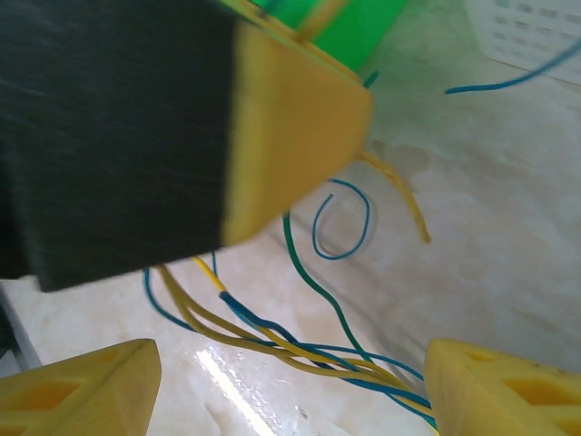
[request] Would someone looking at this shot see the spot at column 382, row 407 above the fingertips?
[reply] no
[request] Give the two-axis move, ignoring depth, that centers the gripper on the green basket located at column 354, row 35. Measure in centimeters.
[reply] 3.9 to the right / 8.0 up
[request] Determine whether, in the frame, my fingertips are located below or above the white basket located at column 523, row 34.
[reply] below
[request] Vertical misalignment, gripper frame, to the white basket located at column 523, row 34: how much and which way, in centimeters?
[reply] 8.0 up
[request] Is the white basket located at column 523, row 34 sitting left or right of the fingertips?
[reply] right
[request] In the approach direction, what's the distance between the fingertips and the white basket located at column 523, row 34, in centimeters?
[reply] 13.2
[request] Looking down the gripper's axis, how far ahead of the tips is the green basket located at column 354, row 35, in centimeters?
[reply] 17.5
